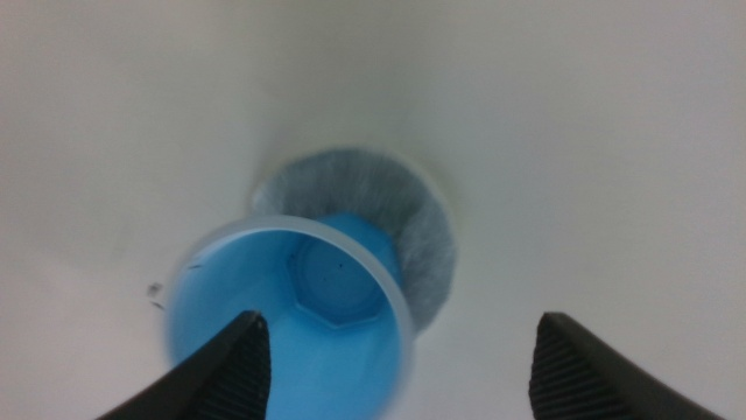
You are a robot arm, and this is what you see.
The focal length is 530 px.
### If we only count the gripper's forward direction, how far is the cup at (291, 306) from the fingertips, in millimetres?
89

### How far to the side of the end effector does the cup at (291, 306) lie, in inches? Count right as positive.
-1.5

